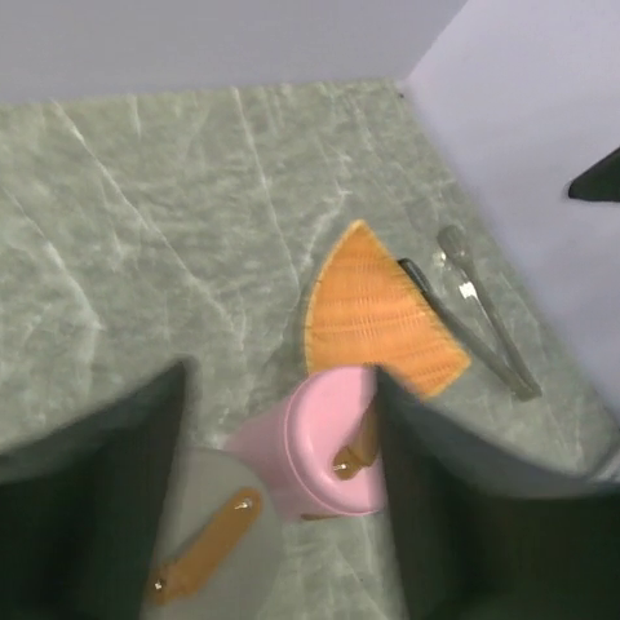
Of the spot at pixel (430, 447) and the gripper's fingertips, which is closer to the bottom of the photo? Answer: the spot at pixel (430, 447)
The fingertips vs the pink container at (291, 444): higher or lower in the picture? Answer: higher
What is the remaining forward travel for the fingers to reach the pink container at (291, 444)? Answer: around 0.074m
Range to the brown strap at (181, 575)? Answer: around 0.261m
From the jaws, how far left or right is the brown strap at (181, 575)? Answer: left: 0.055m
